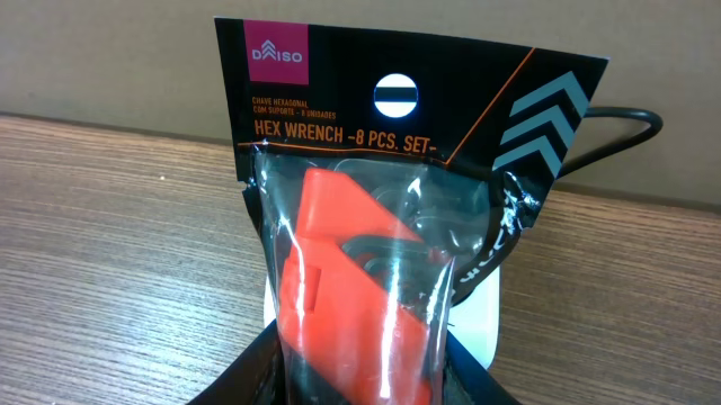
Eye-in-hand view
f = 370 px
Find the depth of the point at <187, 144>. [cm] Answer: 27.1cm
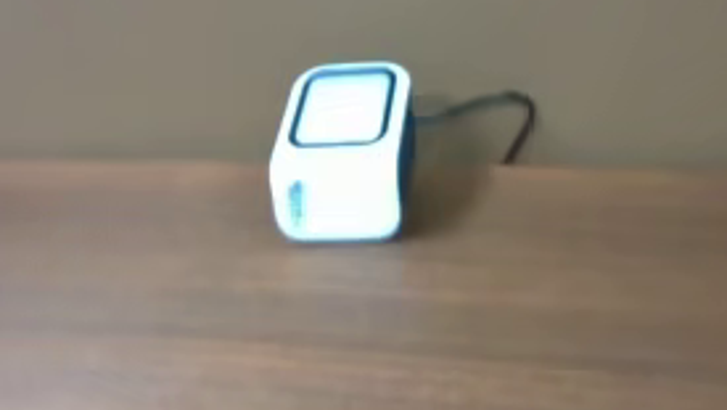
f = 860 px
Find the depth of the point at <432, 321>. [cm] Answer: 51.2cm
